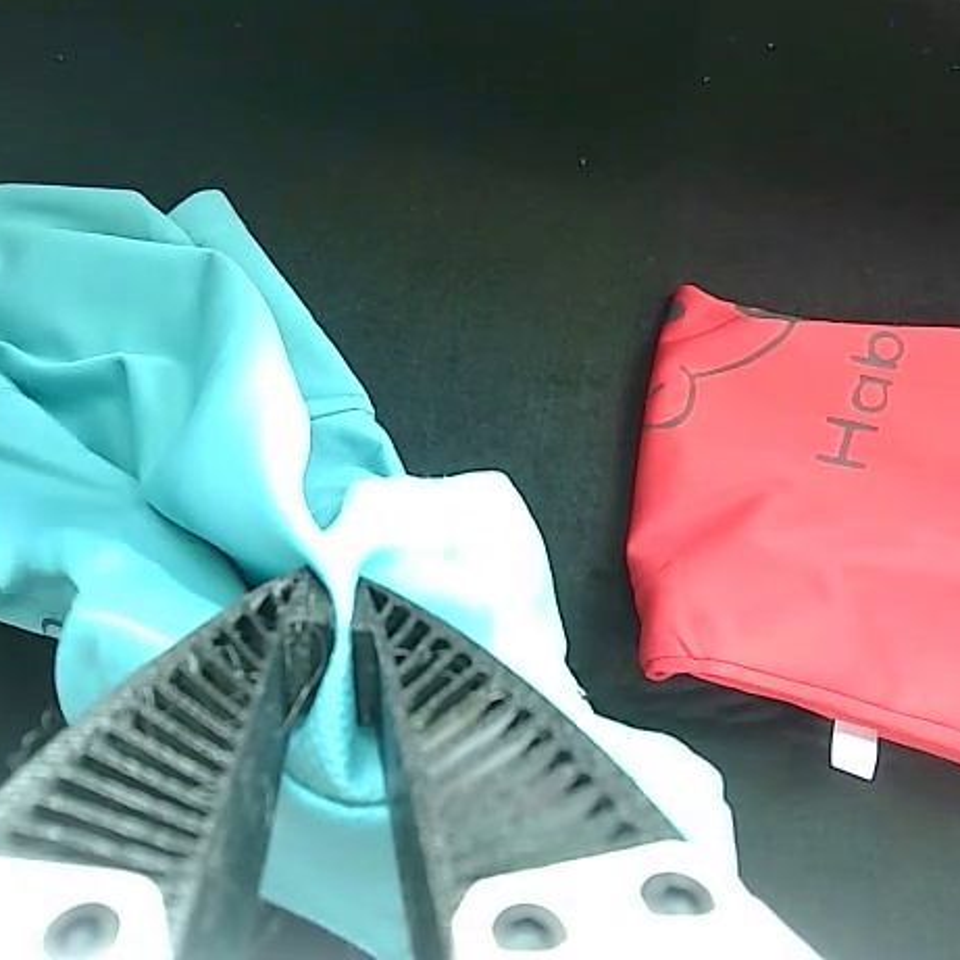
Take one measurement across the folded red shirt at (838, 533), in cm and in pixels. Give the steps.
Physical size: about 14.2 cm
Opposite edges: (830, 749), (846, 324)
Size in the image = sqrt((846 - 830)^2 + (749 - 324)^2) = 425 px
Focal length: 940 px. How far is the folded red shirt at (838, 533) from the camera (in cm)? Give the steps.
Distance from the camera = focal length * physical size / size in the image = 940 * 14.2 / 425 = 31.4 cm
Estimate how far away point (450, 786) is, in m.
0.093
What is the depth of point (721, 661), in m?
0.282
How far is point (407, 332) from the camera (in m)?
0.343
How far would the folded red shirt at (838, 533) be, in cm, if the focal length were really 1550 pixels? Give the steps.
Distance from the camera = focal length * physical size / size in the image = 1550 * 14.2 / 425 = 51.8 cm
